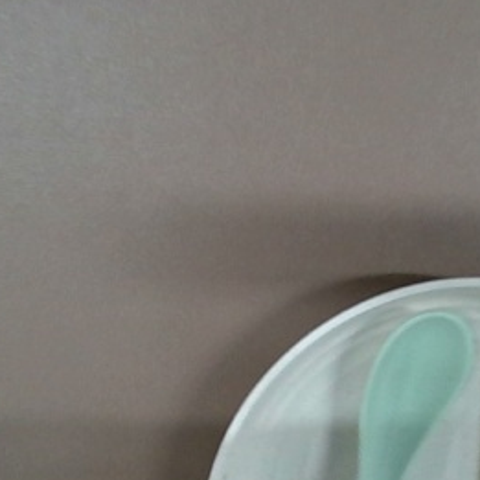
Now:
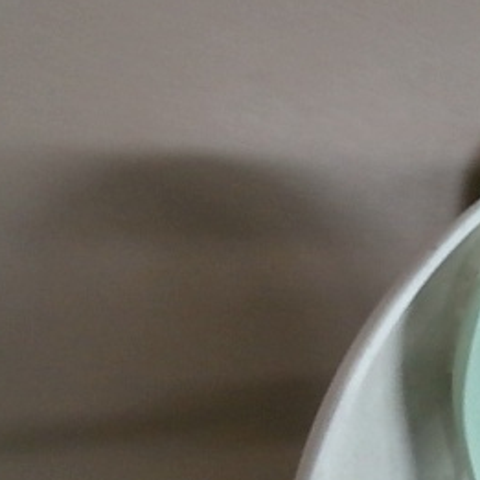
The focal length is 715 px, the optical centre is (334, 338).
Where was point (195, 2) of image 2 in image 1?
out of view
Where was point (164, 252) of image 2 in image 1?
out of view
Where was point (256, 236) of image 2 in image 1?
out of view
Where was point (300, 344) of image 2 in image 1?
out of view
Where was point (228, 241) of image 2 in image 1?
out of view
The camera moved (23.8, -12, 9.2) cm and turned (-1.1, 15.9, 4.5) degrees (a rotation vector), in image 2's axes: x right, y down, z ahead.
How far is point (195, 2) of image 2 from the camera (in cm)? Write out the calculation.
Same point in image 1: out of view, so can't triangulate
Estimated depth: about 25.0 cm
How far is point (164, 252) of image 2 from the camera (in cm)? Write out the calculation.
Same point in image 1: out of view, so can't triangulate
Estimated depth: about 26.5 cm
